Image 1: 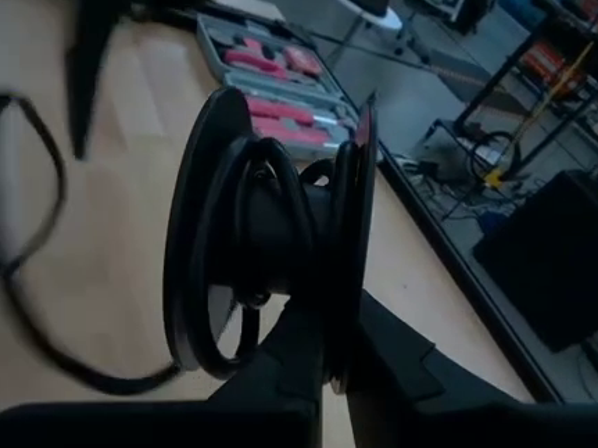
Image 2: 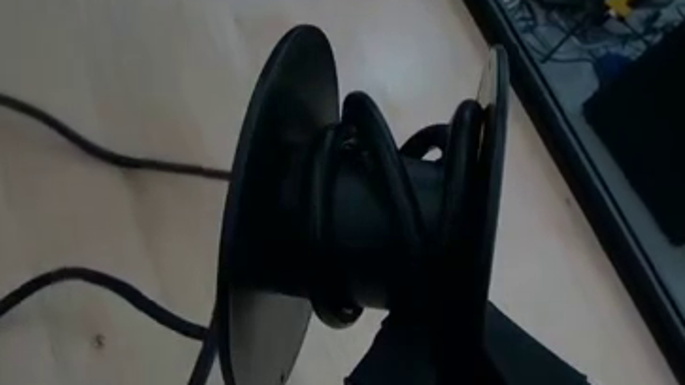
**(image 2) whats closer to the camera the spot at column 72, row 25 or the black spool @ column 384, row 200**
the black spool @ column 384, row 200

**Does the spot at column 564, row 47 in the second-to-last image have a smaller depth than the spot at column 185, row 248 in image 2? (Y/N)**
N

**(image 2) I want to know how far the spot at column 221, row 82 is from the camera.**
approximately 12.5 inches

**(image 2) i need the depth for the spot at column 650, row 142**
approximately 77.8 inches

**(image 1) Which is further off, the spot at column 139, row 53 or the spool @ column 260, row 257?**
the spot at column 139, row 53

